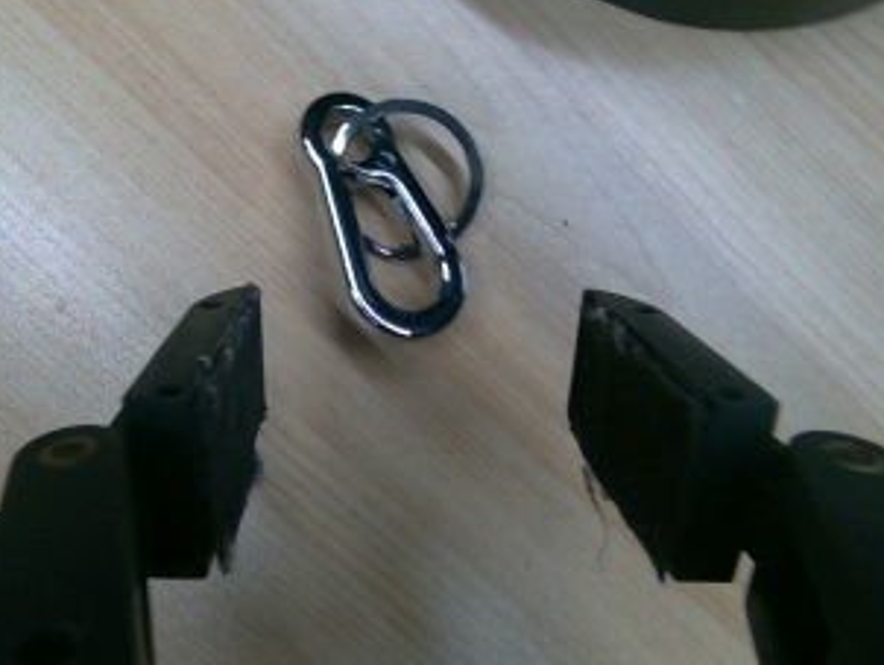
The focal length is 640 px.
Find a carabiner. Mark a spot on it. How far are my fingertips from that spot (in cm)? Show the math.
Where the fingertips would meet: at (418, 350), depth ≈ 11.2 cm
Carabiner: at (384, 174), depth ≈ 11.8 cm
Ahead = object depth − fingertip depth = 11.8 − 11.2 = 0.6 cm
Right of the fingertips ≈ -0.6 cm
Down from the fingertips ≈ -3.2 cm
Straight-line distance = √(ahead² + right² + down²) = √(0.6² + (-0.6)² + (-3.2)²) = 3.3 cm
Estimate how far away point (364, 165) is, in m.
0.117
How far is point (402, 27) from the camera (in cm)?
12.3
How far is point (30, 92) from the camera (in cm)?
12.1
